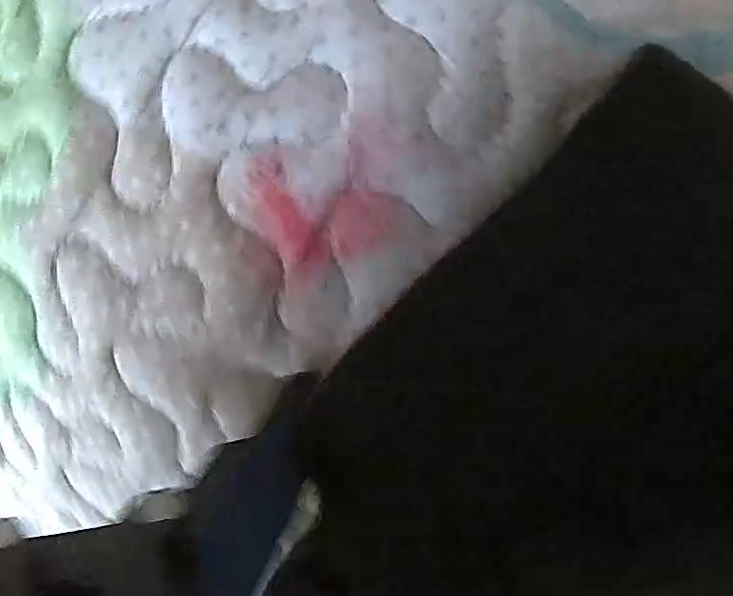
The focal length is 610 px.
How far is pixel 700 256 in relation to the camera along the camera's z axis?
90mm

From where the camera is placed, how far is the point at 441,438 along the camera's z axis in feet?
0.345

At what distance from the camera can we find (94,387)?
125mm

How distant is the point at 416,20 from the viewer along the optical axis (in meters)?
0.097

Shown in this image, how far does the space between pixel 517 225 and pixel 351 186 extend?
0.097ft

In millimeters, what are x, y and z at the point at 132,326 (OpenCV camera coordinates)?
(-48, 7, 118)

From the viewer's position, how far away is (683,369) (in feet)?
0.308

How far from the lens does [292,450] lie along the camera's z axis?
0.366 feet

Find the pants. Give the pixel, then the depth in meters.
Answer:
(681, 311), 0.092 meters

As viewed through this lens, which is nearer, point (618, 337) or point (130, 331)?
point (618, 337)

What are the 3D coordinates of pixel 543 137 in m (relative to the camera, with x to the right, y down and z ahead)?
(0.030, -0.028, 0.099)

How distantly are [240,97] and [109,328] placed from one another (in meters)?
0.054

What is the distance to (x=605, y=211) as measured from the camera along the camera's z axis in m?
0.094

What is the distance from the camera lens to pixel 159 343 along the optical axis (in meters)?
0.118

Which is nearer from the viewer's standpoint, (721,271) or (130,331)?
(721,271)

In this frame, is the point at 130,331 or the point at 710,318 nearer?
the point at 710,318

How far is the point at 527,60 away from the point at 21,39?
0.341 ft

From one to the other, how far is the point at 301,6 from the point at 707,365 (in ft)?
0.314
